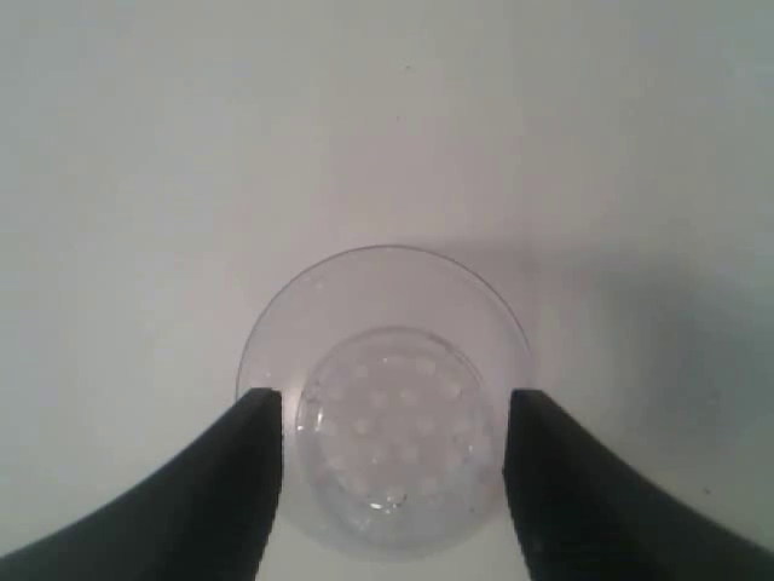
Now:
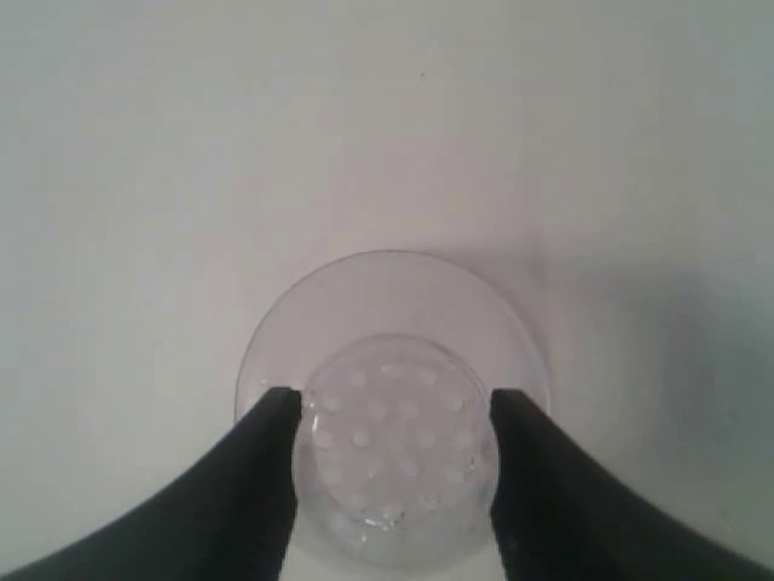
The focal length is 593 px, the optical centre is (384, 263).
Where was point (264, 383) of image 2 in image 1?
[267, 375]
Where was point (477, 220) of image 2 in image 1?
[468, 215]
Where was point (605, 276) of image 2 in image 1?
[592, 267]
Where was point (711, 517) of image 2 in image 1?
[696, 495]
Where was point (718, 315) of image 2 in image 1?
[702, 302]
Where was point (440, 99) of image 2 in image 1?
[431, 98]
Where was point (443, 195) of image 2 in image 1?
[435, 191]
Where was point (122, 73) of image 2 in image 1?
[120, 77]
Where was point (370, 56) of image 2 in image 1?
[362, 56]
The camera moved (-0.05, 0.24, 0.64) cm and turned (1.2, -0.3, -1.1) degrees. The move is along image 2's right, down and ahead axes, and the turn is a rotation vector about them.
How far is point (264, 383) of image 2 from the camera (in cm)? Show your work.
In image 1: (267, 375)
Lens distortion: small
Without the rotation = (267, 375) rotated by (-1.2, 0.3, 1.1) degrees = (267, 386)
Parallax in x = 267 - 264 = 3 px, too small to triangulate
Depth: about 18.2 cm
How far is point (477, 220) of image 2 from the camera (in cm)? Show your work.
In image 1: (468, 215)
Lens distortion: small
Without the rotation = (468, 215) rotated by (-1.2, 0.3, 1.1) degrees = (472, 229)
Parallax in y = 229 - 220 = 9 px, too small to triangulate
Depth: about 18.8 cm
